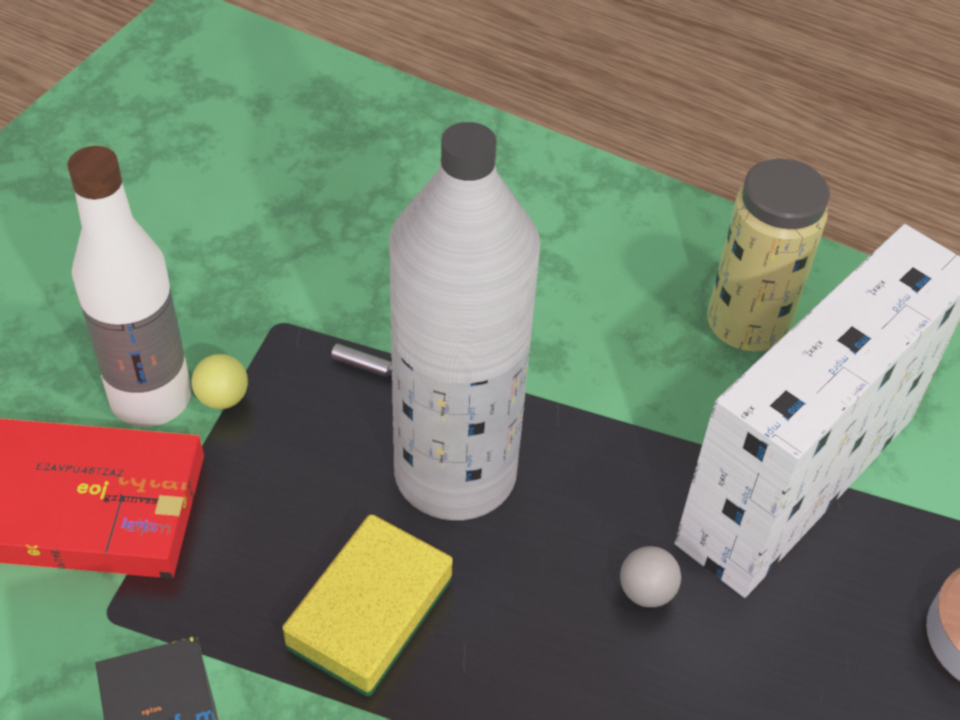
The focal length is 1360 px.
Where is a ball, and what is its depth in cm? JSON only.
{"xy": [219, 381], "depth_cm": 96.8}
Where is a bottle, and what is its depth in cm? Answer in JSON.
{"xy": [125, 298], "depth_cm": 87.8}
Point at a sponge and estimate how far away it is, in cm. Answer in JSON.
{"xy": [368, 604], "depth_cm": 86.8}
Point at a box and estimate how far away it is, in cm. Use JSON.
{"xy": [819, 408], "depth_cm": 80.9}
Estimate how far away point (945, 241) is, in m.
2.395
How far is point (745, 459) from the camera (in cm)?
82.3
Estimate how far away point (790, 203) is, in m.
0.941
